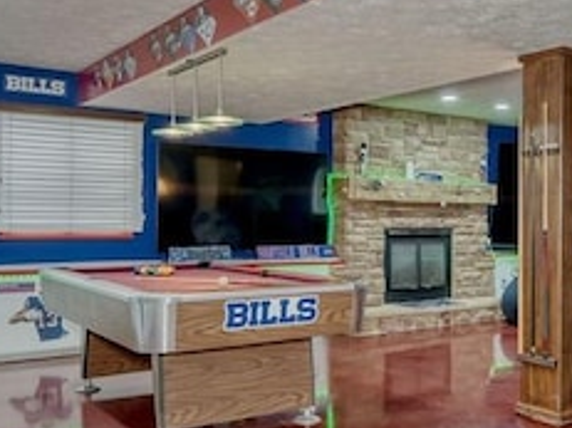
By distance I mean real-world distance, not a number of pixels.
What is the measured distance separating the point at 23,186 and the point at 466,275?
4964 mm

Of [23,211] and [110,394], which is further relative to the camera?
[23,211]

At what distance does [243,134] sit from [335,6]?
4555 mm

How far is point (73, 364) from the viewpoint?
660 centimetres

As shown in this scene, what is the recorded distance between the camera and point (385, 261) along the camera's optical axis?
27.0 ft

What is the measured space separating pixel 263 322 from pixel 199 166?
3.78 m

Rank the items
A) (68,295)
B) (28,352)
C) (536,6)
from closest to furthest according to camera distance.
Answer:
(536,6)
(68,295)
(28,352)

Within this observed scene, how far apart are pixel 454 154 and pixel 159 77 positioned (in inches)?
169

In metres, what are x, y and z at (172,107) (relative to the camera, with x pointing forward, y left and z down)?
(7.08, 0.98, -0.99)

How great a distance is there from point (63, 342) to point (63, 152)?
1754mm

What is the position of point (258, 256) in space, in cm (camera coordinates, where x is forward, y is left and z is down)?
(780, 22, 45)

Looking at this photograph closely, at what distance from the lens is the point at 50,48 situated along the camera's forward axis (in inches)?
245

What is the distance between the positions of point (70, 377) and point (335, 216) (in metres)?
3.27

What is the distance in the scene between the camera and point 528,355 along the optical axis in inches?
167

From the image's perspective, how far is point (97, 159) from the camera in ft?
24.3

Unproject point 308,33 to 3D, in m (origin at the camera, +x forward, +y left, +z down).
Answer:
(4.15, -0.16, -1.02)

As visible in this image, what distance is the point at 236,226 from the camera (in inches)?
303

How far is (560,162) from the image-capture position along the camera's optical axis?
13.4ft

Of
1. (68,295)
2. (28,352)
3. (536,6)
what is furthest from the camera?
(28,352)

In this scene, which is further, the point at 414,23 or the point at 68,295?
the point at 68,295

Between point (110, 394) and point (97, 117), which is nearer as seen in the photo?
point (110, 394)

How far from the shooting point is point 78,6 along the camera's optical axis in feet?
16.1

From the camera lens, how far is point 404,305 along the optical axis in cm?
817
